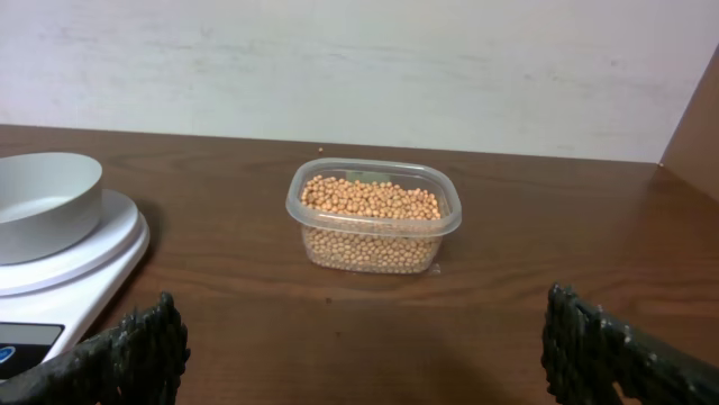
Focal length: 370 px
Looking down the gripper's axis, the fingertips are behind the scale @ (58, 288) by 6.1 in.
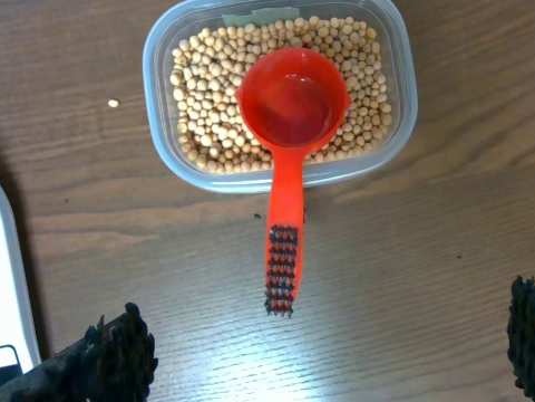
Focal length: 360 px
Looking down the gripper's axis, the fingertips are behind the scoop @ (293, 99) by 6.2 in.
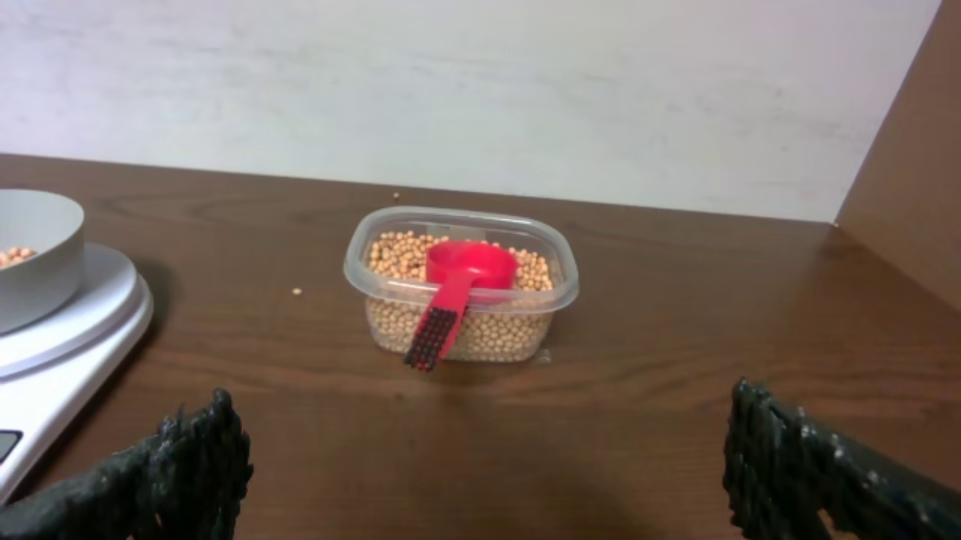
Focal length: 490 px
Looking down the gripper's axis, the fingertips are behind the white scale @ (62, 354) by 6.3 in.
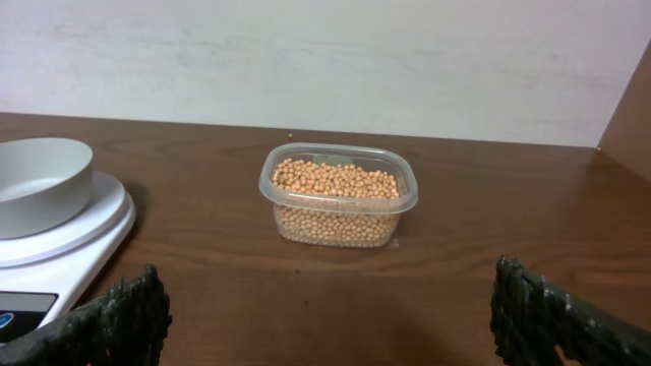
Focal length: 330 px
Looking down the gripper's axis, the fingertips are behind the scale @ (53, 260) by 6.0 in.
